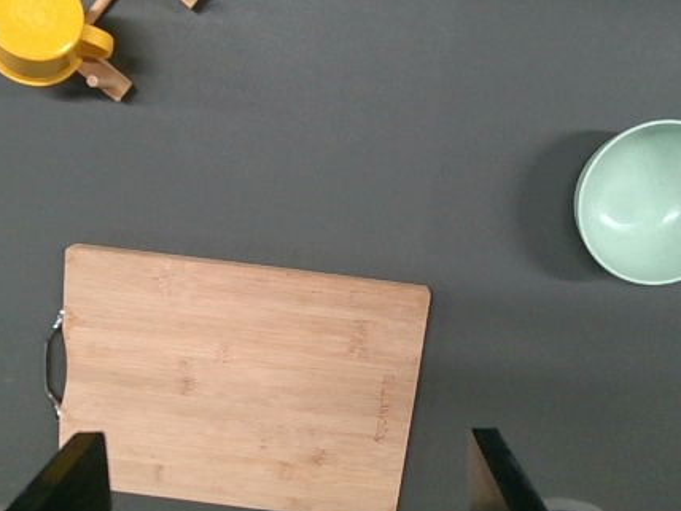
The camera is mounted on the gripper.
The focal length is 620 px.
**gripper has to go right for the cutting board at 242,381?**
No.

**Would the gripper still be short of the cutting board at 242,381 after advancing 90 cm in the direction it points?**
No.

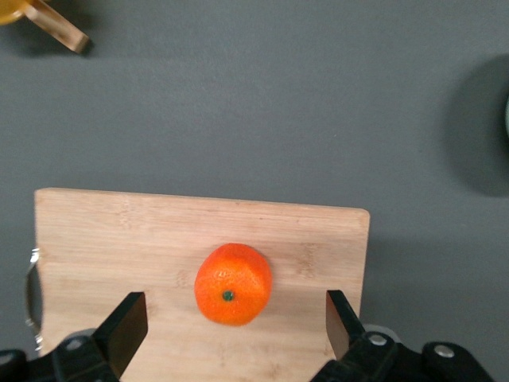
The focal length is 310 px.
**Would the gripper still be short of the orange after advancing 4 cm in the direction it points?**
Yes.

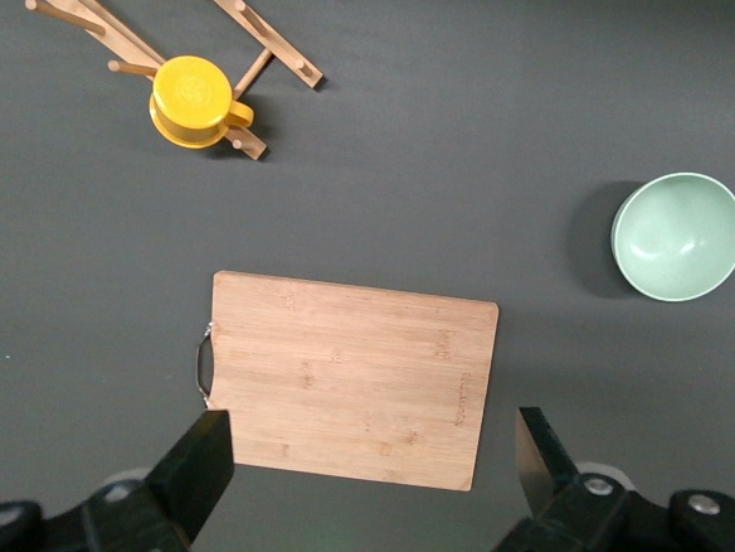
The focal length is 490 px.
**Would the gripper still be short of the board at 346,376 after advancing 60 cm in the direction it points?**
No.

